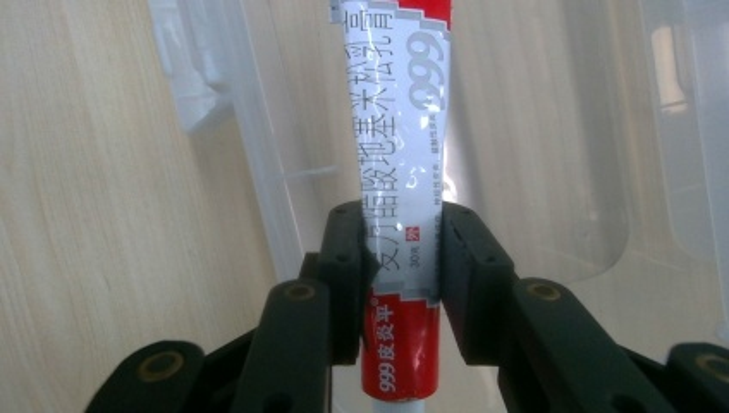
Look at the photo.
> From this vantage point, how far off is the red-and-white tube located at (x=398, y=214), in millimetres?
I'd say 87 millimetres.
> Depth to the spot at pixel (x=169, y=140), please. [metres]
About 0.200 metres.
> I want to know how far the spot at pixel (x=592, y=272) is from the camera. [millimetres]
Somewhere near 224 millimetres.
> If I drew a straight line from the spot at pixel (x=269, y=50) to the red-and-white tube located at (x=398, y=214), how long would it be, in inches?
~6.0 inches
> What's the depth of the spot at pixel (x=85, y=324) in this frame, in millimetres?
Looks like 207 millimetres.
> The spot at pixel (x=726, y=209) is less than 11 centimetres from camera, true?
no
